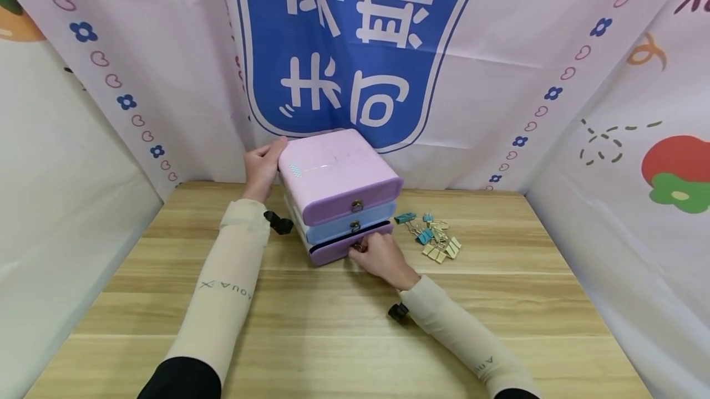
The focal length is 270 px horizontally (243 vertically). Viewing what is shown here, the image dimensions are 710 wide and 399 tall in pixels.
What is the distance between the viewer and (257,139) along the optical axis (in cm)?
63.7

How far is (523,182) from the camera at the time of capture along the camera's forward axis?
793mm

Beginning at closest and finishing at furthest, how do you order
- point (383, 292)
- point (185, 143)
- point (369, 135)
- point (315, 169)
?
point (315, 169) → point (383, 292) → point (369, 135) → point (185, 143)

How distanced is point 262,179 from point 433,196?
0.491 m

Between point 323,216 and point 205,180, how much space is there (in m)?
0.499

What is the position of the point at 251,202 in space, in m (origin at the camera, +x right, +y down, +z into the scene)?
(-0.188, 0.005, 0.450)

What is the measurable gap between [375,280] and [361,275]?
3.3 cm

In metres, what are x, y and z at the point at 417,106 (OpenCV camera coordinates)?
(0.120, -0.231, 0.592)

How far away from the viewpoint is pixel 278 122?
1.949 ft

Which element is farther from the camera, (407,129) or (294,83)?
(407,129)

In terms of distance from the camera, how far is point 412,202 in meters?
0.751

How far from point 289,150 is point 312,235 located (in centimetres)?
18.8

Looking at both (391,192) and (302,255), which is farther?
(302,255)

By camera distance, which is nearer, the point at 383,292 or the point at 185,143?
the point at 383,292

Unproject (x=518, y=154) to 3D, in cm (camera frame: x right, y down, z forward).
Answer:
(42.0, -13.8, 72.4)

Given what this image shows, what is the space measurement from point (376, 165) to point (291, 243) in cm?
29.4

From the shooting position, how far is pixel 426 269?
0.601m

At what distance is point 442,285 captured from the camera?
1.887ft

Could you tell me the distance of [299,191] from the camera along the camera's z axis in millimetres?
457

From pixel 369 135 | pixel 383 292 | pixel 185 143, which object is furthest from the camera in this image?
pixel 185 143

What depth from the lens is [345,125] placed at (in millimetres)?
624

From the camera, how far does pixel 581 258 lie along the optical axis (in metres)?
0.614

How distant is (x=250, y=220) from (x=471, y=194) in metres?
0.636
